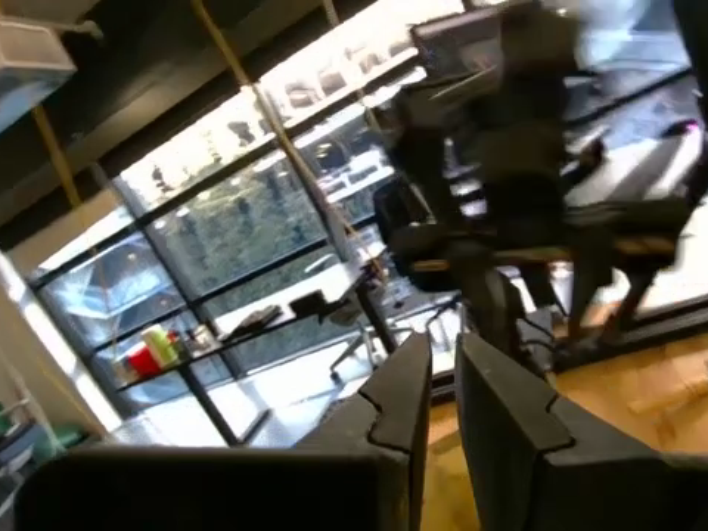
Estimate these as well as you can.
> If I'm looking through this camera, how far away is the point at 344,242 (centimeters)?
359.8 cm
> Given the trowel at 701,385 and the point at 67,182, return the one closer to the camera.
the trowel at 701,385
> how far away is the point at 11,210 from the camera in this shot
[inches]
170.1 in
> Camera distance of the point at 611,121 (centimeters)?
295.4 cm
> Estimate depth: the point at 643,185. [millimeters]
1011 mm
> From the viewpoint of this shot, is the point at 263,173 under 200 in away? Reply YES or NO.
YES
